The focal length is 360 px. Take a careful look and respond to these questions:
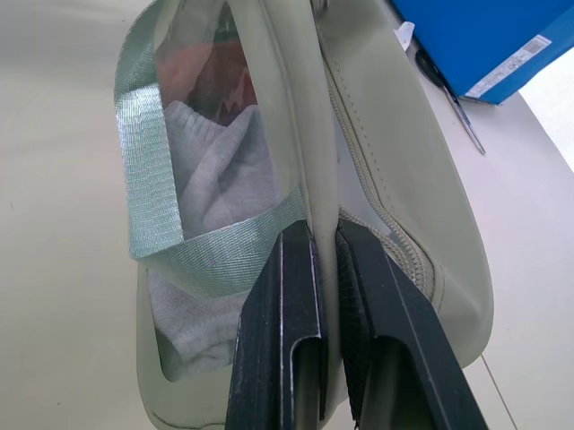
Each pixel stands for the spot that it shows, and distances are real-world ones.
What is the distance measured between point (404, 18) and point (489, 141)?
8.57 inches

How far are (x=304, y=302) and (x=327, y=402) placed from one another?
0.080ft

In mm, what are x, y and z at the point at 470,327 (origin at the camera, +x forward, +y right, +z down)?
(104, 56, 34)

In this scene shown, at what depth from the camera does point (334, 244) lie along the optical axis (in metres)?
0.081

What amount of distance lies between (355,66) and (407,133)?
0.036 metres

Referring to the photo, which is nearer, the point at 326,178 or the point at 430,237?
the point at 326,178

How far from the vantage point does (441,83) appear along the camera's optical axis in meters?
0.475

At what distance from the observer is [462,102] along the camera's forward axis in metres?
0.506

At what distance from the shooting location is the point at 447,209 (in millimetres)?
123

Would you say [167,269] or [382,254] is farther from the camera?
[167,269]

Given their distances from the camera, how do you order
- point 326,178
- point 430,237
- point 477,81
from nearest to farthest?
1. point 326,178
2. point 430,237
3. point 477,81

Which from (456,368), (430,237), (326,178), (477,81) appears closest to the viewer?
(456,368)

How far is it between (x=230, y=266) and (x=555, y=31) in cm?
51.1

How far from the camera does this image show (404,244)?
108 millimetres

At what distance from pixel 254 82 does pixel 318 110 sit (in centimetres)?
2.5

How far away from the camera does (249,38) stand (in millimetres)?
103

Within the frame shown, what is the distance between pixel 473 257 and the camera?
0.115 metres

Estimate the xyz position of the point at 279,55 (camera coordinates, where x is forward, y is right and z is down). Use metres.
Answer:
(0.094, -0.001, -0.042)

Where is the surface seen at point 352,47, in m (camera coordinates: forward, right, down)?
(0.146, 0.029, -0.069)

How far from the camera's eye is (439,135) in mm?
138

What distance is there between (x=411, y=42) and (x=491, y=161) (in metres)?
0.200

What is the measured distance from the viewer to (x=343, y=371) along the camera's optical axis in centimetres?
7.1
